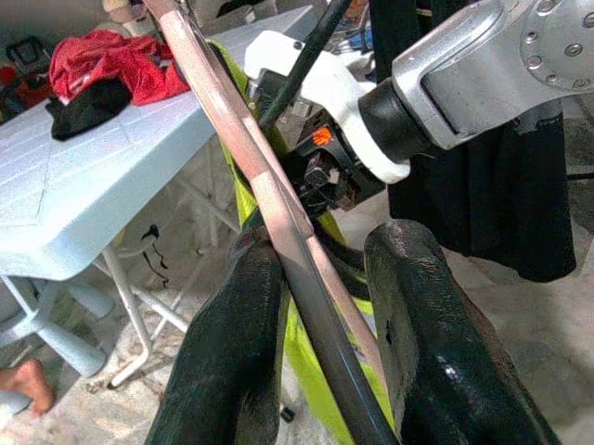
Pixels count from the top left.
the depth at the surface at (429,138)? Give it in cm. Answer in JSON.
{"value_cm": 21.4}
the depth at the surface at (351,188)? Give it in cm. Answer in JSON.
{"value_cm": 23.7}
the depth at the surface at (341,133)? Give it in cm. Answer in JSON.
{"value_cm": 22.2}
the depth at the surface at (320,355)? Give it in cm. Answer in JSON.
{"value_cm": 8.2}
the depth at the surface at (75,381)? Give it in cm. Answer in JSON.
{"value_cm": 113.6}
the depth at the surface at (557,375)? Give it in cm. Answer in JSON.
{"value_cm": 82.0}
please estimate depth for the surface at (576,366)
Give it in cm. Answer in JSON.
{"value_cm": 82.0}
